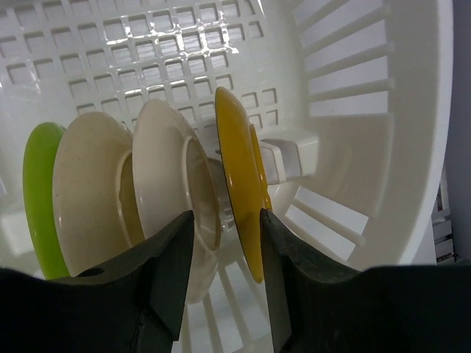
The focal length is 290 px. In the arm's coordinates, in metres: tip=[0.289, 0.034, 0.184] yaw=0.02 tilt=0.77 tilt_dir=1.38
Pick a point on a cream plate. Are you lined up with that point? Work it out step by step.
Cream plate: pixel (174, 184)
Where the gripper would land, going straight down: (216, 200)
Error right in the picture ~ -0.026 m
Error up in the picture ~ 0.016 m
Picture right, in the arm's axes = (cos(yaw), sin(yaw)) = (cos(0.02), sin(0.02)) = (1.000, 0.020)
Picture up, in the arm's axes = (-sin(yaw), cos(yaw)) = (-0.020, 1.000)
Move = error right * picture right + error up * picture up = -0.026 * (1.000, 0.020) + 0.016 * (-0.020, 1.000) = (-0.026, 0.015) m
New position = tip + move = (0.289, 0.034) + (-0.026, 0.015) = (0.263, 0.049) m
Distance to move = sqrt((-0.026)**2 + 0.015**2) = 0.030 m
Lined up (within 0.02 m)? 0.030 >= 0.02, so no
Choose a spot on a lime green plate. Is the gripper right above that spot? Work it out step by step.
Lime green plate: pixel (45, 137)
Where the gripper would land, going straight down: (216, 200)
Error right in the picture ~ -0.098 m
Error up in the picture ~ 0.041 m
Picture right, in the arm's axes = (cos(yaw), sin(yaw)) = (cos(0.02), sin(0.02)) = (1.000, 0.020)
Picture up, in the arm's axes = (-sin(yaw), cos(yaw)) = (-0.020, 1.000)
Move = error right * picture right + error up * picture up = -0.098 * (1.000, 0.020) + 0.041 * (-0.020, 1.000) = (-0.099, 0.039) m
New position = tip + move = (0.289, 0.034) + (-0.099, 0.039) = (0.190, 0.073) m
Distance to move = sqrt((-0.099)**2 + 0.039**2) = 0.106 m
Lined up (within 0.02 m)? 0.106 >= 0.02, so no
